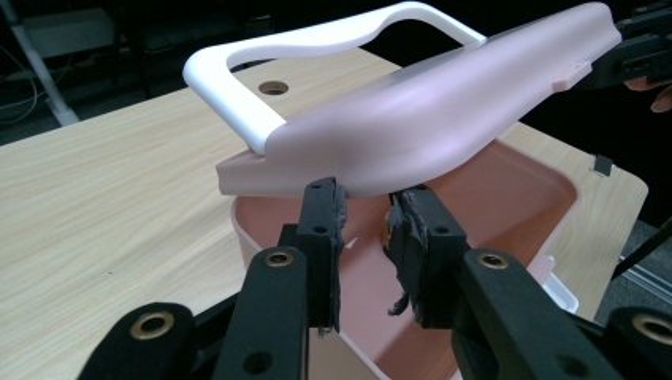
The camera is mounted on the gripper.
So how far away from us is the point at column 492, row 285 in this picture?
6.2 centimetres
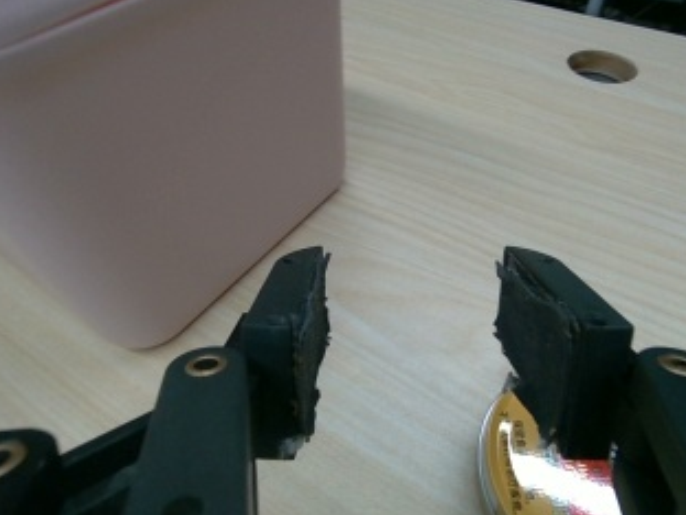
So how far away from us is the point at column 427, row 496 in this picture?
15.9 centimetres
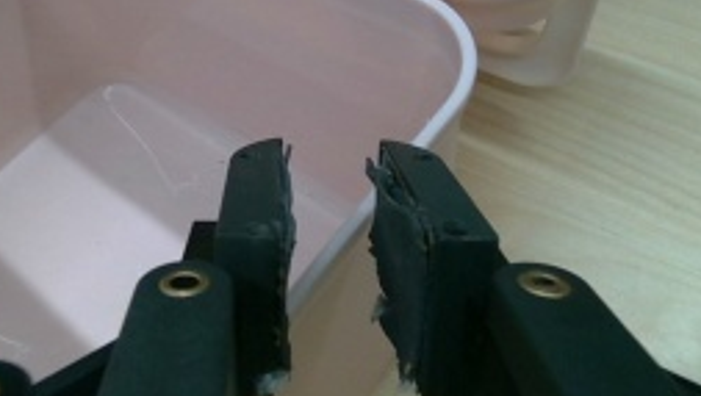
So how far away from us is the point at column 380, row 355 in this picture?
20.3 centimetres
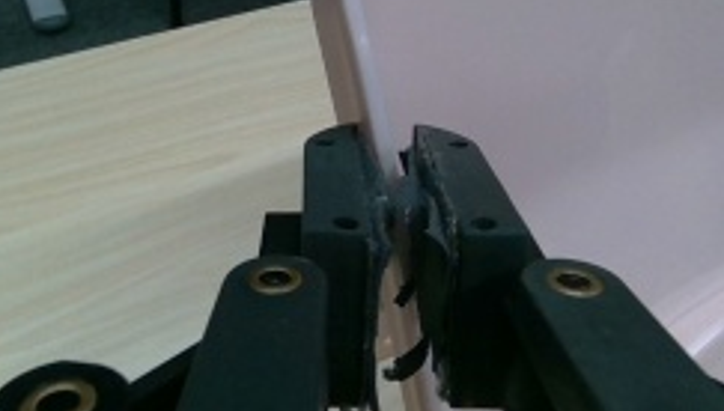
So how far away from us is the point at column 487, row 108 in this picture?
15.4 centimetres
